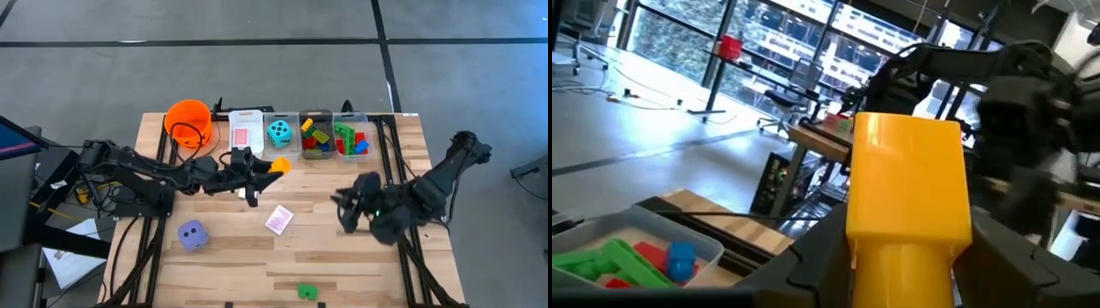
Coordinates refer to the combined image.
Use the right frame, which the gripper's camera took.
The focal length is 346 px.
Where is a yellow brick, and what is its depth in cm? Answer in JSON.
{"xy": [909, 199], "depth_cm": 8.7}
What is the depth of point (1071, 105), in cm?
30.3
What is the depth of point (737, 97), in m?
4.553
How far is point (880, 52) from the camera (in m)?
4.467
